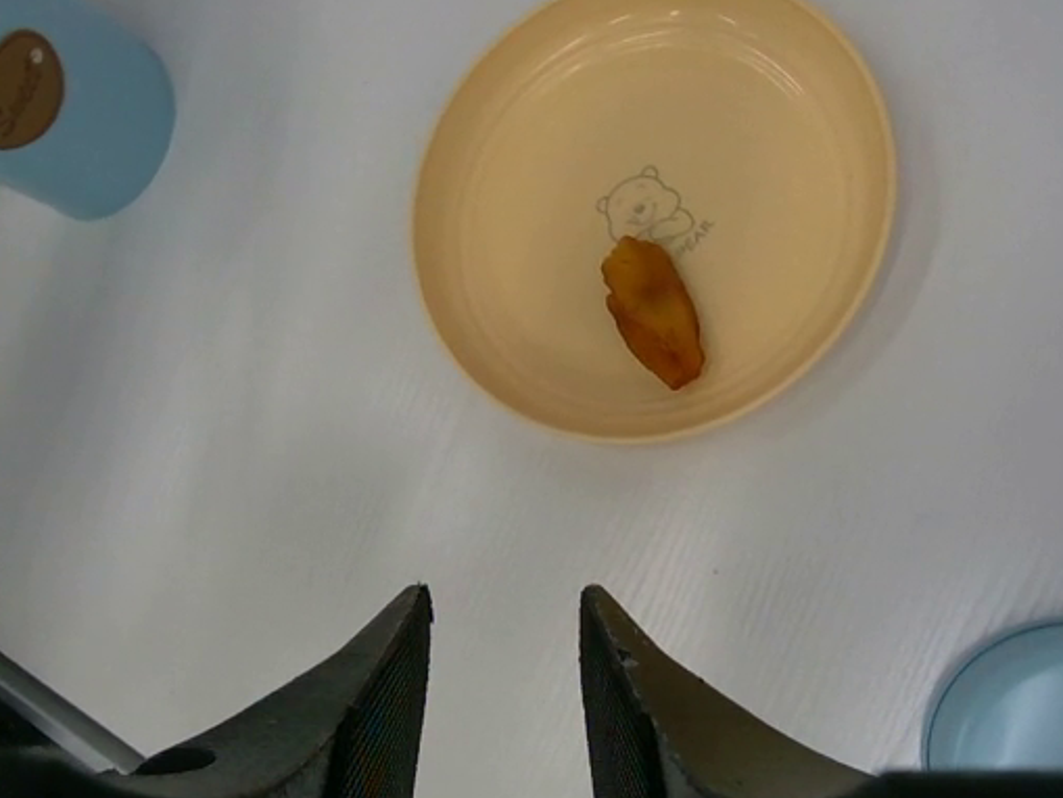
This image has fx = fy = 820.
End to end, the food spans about 6.6cm.
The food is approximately 3.1cm in width.
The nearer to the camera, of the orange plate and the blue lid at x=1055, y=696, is the blue lid.
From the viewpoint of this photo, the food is 33.1cm away.
